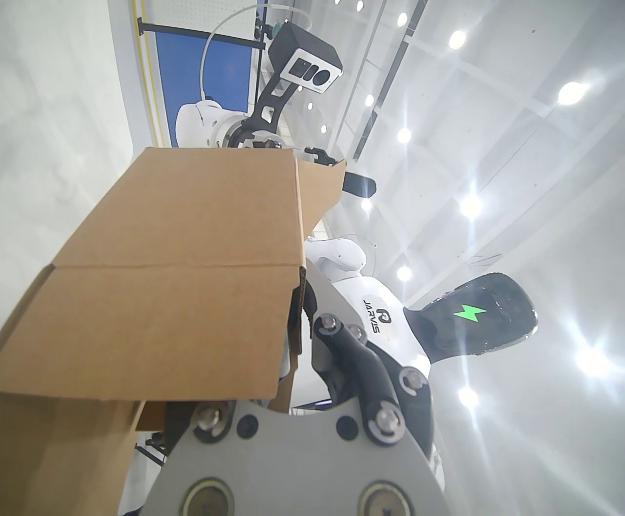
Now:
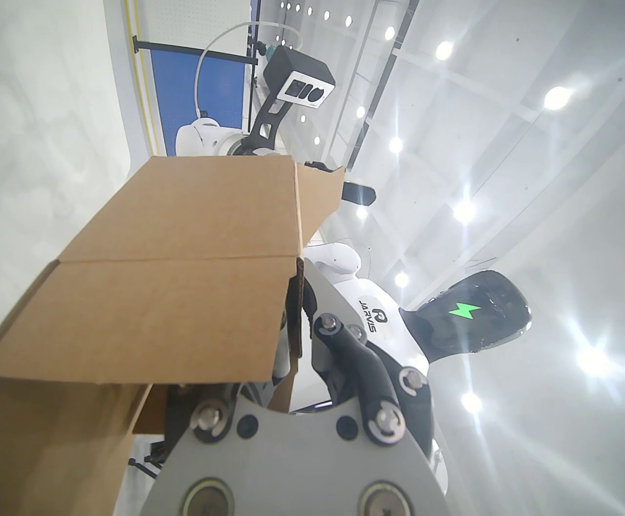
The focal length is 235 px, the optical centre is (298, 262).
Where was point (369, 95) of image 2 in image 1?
[378, 83]
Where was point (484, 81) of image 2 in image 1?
[497, 73]
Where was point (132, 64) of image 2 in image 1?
[136, 46]
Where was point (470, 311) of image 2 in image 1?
[476, 314]
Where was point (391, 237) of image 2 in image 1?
[396, 231]
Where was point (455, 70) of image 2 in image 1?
[468, 60]
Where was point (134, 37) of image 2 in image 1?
[138, 19]
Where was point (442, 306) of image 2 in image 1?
[447, 307]
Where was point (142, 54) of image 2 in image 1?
[147, 37]
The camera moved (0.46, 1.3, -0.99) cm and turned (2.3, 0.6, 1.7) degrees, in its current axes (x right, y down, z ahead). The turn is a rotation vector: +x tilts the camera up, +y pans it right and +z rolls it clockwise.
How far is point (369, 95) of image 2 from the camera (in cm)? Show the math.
Same point in image 1: (378, 83)
Lens distortion: too large to triangulate
Estimated depth ≈ 499.5 cm
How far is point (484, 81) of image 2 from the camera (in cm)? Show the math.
Same point in image 1: (497, 73)
Lens distortion: too large to triangulate
Estimated depth ≈ 342.5 cm
